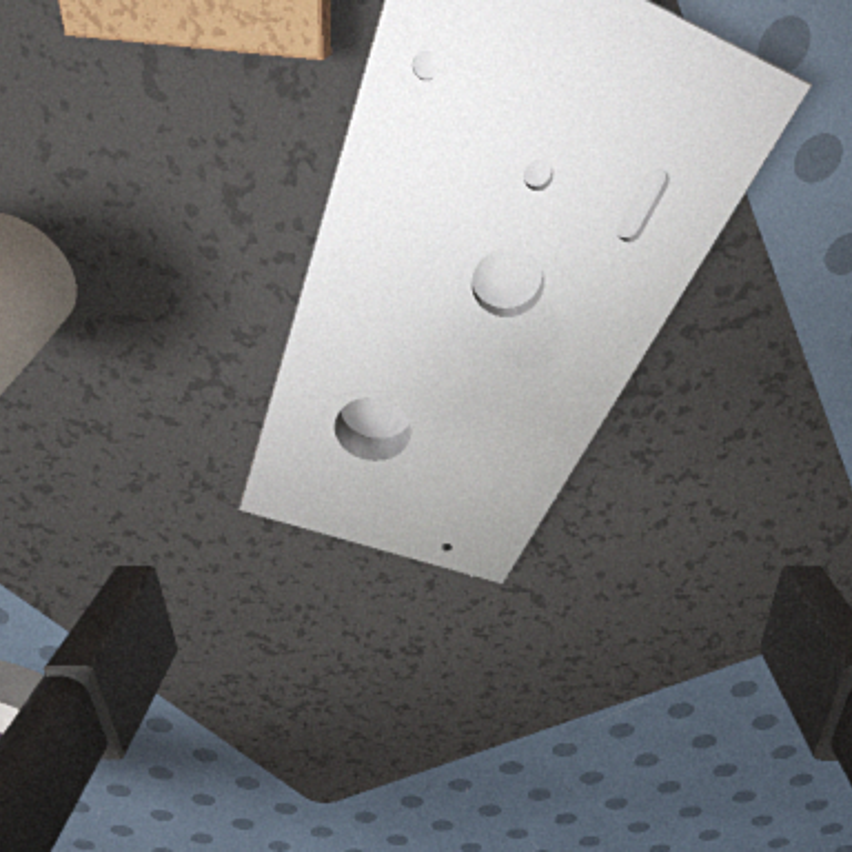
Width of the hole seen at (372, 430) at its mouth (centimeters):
2.5
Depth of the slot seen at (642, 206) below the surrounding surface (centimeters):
0.4
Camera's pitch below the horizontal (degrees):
56
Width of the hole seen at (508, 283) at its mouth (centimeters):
2.1
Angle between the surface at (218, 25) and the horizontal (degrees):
0
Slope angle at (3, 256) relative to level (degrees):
85
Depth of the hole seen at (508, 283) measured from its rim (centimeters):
0.7
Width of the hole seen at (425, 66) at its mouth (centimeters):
0.6
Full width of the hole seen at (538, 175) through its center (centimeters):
0.8
